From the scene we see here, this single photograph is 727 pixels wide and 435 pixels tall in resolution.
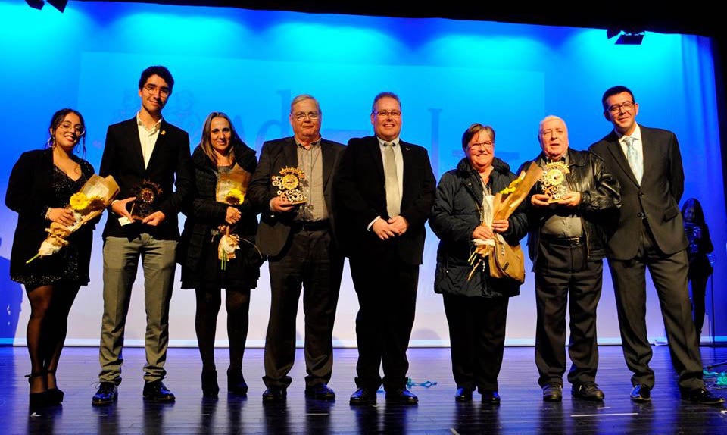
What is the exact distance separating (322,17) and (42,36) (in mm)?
2895

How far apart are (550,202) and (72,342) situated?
5181mm

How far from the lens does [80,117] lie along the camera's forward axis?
359 cm

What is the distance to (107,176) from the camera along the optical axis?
11.5 feet

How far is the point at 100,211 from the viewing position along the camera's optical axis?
3414mm

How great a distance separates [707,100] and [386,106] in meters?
5.80

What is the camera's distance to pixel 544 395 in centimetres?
353

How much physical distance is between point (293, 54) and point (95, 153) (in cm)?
227

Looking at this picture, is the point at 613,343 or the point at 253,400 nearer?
the point at 253,400

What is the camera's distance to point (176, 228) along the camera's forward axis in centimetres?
359

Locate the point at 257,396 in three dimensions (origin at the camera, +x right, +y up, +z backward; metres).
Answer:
(-0.58, -0.98, -3.59)

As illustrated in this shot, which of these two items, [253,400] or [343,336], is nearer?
[253,400]

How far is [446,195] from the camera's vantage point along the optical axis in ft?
11.9

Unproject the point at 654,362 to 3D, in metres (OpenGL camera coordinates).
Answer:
(2.40, -1.19, -5.43)

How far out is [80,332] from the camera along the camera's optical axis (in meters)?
6.67

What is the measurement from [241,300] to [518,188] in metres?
1.64

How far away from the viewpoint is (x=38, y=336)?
3.36 metres

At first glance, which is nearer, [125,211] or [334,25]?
[125,211]

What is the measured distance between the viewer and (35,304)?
3355 millimetres

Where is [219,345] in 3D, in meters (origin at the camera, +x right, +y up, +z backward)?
(-1.48, -1.32, -6.81)

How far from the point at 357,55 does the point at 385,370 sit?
14.6ft
